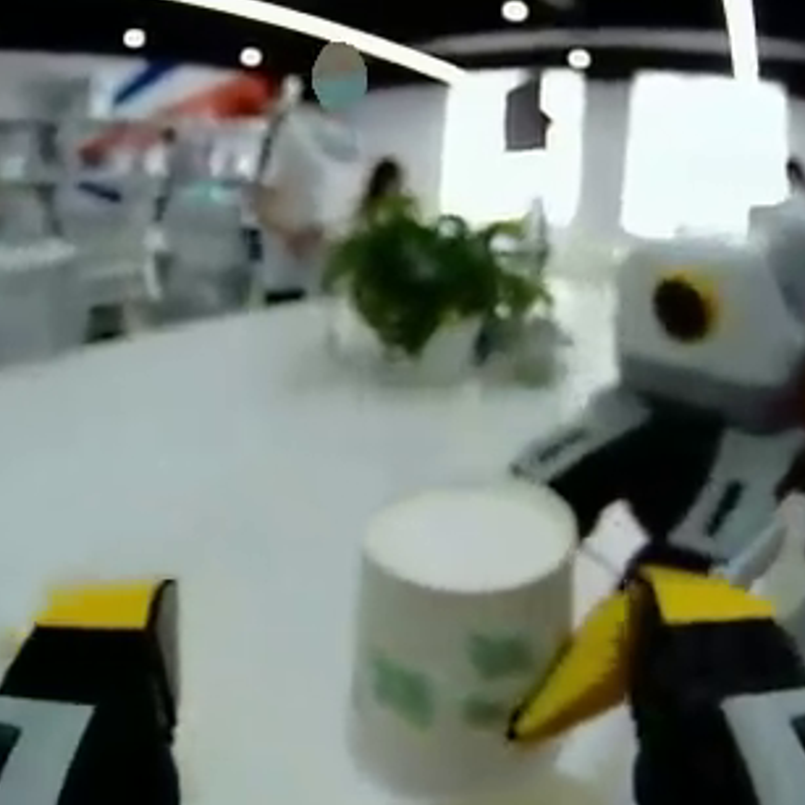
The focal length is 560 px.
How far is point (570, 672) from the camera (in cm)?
11.5
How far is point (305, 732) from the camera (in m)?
0.290
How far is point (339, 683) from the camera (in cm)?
33.5
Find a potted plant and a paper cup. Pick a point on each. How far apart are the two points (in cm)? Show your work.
Potted plant: pixel (426, 281), depth ≈ 83.8 cm
Paper cup: pixel (462, 628), depth ≈ 10.7 cm
Gap in the image plane ≈ 16.0 cm
Depth gap = 83.8 - 10.7 = 73.1 cm
Straight-line distance = √(gap in the image plane² + depth gap²) = √(16.0² + 73.1²) = 74.8 cm
